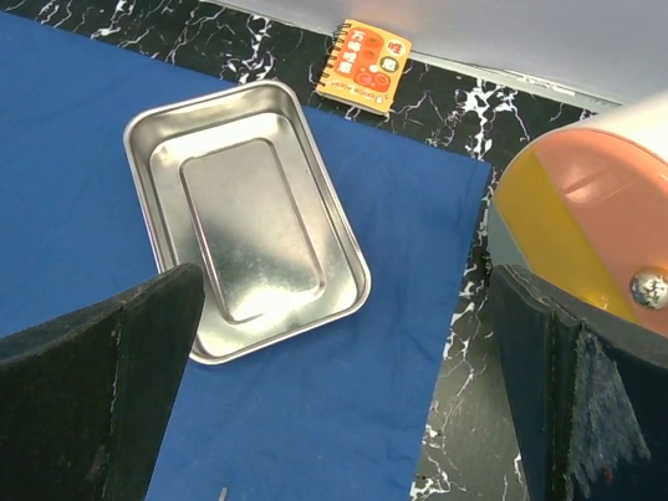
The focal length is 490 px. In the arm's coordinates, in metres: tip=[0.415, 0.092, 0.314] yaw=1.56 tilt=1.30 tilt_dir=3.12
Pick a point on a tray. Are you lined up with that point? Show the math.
Tray: pixel (239, 199)
Where the gripper would land if lowered straight down: (330, 376)
Gap right in the image ≈ -0.091 m
Gap up in the image ≈ 0.161 m
Image right, in the arm's axes = (cos(yaw), sin(yaw)) = (cos(1.56), sin(1.56)) = (0.011, 1.000)
Image up, in the arm's axes = (-sin(yaw), cos(yaw)) = (-1.000, 0.011)
Move = gap right · image right + gap up · image up = -0.091 · (0.011, 1.000) + 0.161 · (-1.000, 0.011) = (-0.162, -0.089) m
Target = tip + move = (0.415, 0.092) + (-0.162, -0.089) = (0.253, 0.003) m
Length of the move = √((-0.162)² + (-0.089)²) = 0.185 m
Lined up (within 0.02 m)? 0.185 ≥ 0.02, so no
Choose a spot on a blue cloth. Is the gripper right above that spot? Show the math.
Blue cloth: pixel (309, 423)
Where the gripper would land if lowered straight down: (330, 376)
Gap right in the image ≈ -0.017 m
Gap up in the image ≈ -0.036 m
Image right, in the arm's axes = (cos(yaw), sin(yaw)) = (cos(1.56), sin(1.56)) = (0.011, 1.000)
Image up, in the arm's axes = (-sin(yaw), cos(yaw)) = (-1.000, 0.011)
Move = gap right · image right + gap up · image up = -0.017 · (0.011, 1.000) + (-0.036) · (-1.000, 0.011) = (0.036, -0.017) m
Target = tip + move = (0.415, 0.092) + (0.036, -0.017) = (0.451, 0.075) m
Length of the move = √(0.036² + (-0.017)²) = 0.040 m
Lined up (within 0.02 m)? 0.040 ≥ 0.02, so no
